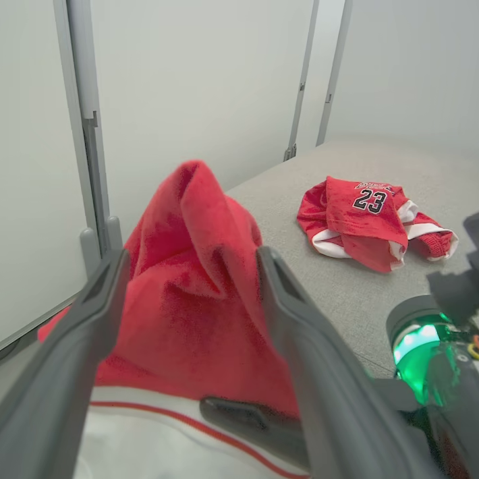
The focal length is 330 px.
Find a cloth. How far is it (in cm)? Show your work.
Position in the image: (361, 221)
Edges: (366, 265), (391, 184)
Size in the image = sqrt((391 - 366)^2 + (265 - 184)^2) = 85 px
Actual size: about 11.8 cm
Depth = focal length * actual size / size in the image = 330 * 11.8 / 85 = 45.8 cm
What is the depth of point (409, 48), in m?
1.142
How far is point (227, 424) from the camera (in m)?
0.131
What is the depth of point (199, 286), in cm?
11.9
